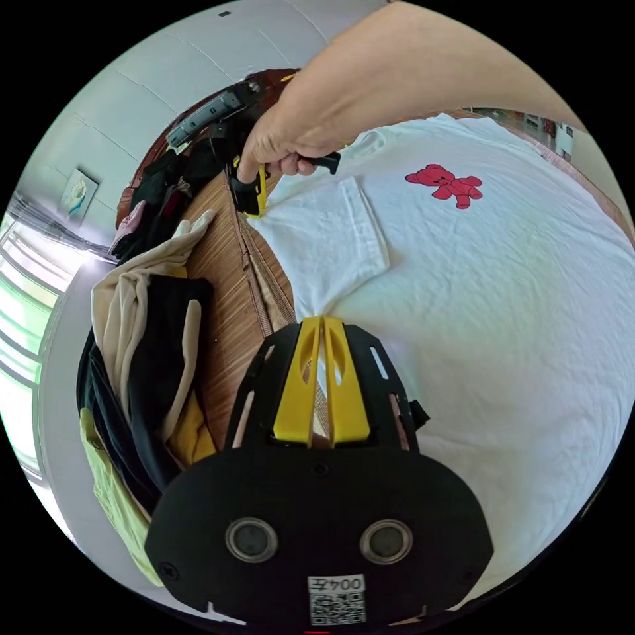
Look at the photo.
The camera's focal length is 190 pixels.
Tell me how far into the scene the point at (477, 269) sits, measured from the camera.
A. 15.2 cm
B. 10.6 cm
A.
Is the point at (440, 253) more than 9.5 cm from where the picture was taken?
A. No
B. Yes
B.
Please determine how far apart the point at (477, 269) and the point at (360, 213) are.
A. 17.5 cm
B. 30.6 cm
A.
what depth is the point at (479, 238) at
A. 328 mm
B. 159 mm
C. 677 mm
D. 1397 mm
B.
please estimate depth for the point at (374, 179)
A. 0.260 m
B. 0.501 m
A.
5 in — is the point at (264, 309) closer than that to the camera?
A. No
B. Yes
A.
